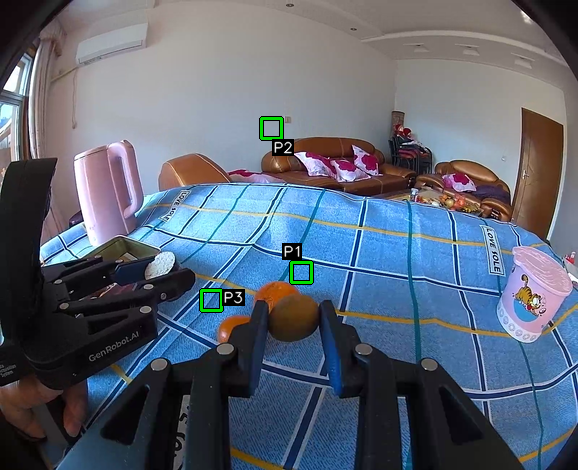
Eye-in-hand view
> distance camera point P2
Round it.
241 cm
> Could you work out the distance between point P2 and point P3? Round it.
266 cm
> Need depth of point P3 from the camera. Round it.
23 cm
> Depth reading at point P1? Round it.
27 cm
